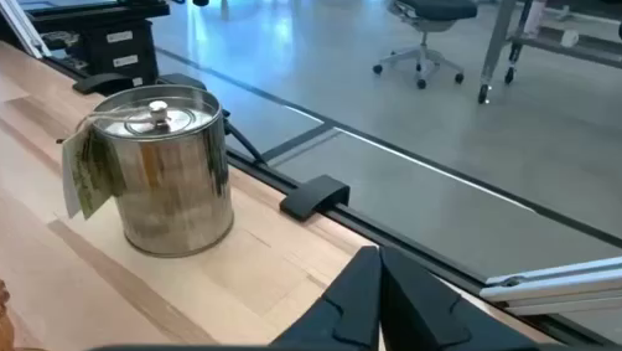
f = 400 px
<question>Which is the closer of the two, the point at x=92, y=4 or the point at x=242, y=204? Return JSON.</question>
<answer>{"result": "point at x=242, y=204"}</answer>
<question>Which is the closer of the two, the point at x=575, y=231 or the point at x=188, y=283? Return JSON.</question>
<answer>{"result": "point at x=188, y=283"}</answer>
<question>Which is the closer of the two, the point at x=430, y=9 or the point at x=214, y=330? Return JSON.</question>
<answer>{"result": "point at x=214, y=330"}</answer>
